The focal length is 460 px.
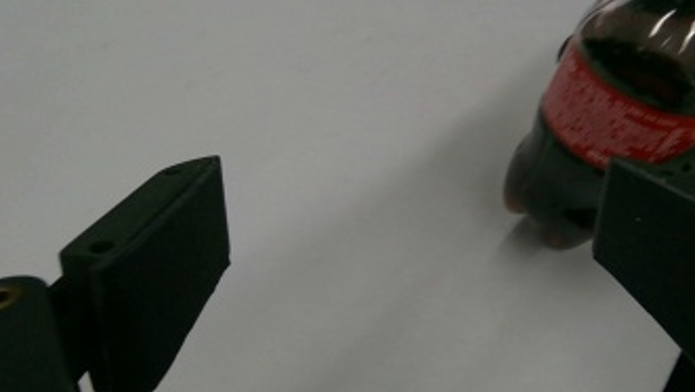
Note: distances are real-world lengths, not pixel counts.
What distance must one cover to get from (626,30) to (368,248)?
15.4 centimetres

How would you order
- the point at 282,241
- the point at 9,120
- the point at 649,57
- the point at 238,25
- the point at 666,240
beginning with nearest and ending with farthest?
the point at 666,240, the point at 649,57, the point at 282,241, the point at 9,120, the point at 238,25

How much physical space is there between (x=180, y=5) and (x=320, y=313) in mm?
267

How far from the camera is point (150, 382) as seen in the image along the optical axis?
76 millimetres

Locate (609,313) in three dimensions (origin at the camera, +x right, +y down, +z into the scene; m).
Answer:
(0.135, 0.061, 0.227)

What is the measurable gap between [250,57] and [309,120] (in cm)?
7.3

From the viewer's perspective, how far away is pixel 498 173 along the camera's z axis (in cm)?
27.4

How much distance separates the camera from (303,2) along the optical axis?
0.36 metres

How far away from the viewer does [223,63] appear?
0.32 meters

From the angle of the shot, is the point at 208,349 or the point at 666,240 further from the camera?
the point at 208,349

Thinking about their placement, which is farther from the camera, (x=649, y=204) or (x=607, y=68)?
(x=607, y=68)

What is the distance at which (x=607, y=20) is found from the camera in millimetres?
147

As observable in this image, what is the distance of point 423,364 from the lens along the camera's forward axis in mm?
210

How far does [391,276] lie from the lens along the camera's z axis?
0.23 m

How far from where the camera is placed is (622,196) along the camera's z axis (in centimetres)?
8.9

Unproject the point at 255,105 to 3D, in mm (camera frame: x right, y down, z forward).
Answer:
(-59, -59, 296)

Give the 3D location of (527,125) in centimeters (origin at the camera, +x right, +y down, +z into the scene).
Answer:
(12.3, -4.8, 29.8)

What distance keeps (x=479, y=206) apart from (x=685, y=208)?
188mm

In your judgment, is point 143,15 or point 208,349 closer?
point 208,349

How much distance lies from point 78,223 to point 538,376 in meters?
0.24

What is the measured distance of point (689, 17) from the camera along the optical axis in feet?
0.44

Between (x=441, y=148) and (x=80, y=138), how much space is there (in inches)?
8.48

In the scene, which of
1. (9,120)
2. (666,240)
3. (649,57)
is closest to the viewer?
(666,240)
